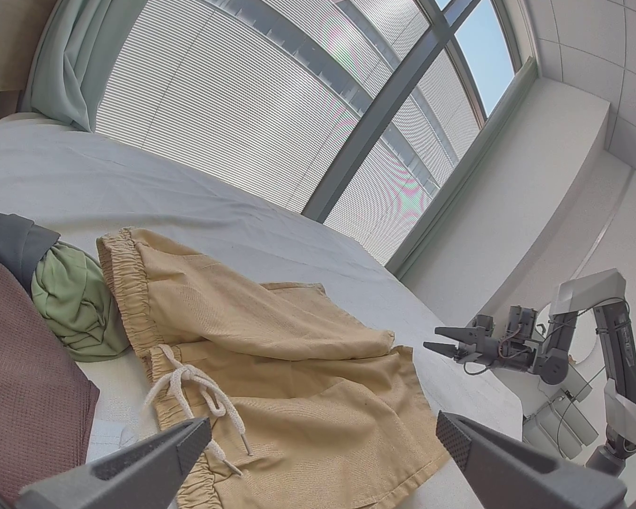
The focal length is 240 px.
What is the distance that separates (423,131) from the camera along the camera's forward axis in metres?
1.666

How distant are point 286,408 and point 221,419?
0.226 ft

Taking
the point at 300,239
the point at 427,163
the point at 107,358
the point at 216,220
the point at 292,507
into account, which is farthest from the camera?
the point at 427,163

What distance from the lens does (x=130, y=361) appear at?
18.2 cm

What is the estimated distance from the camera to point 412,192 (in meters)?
1.941

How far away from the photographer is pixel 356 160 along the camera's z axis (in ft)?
4.831

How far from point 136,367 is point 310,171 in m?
1.452

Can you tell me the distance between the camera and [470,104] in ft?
5.835

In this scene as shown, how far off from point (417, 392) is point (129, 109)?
54.00 inches

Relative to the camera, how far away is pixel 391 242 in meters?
2.140

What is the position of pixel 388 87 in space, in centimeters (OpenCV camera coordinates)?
(42.8, -105.8, 137.8)

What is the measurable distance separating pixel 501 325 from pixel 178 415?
2.763 metres

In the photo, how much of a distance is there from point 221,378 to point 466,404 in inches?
23.25

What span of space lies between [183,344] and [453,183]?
2.331 m

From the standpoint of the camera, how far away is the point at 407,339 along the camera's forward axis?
62.8cm

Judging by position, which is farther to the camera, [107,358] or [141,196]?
[141,196]

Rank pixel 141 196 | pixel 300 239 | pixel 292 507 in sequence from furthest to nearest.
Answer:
pixel 300 239 > pixel 141 196 > pixel 292 507

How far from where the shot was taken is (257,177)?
4.361 feet

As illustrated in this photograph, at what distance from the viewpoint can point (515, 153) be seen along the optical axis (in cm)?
174.5

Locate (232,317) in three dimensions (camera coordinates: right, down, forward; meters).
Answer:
(-0.089, 0.063, 0.239)

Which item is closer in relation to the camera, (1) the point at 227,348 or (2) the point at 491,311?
(1) the point at 227,348

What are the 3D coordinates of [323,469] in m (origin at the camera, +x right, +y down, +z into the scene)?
(0.005, 0.210, 0.184)
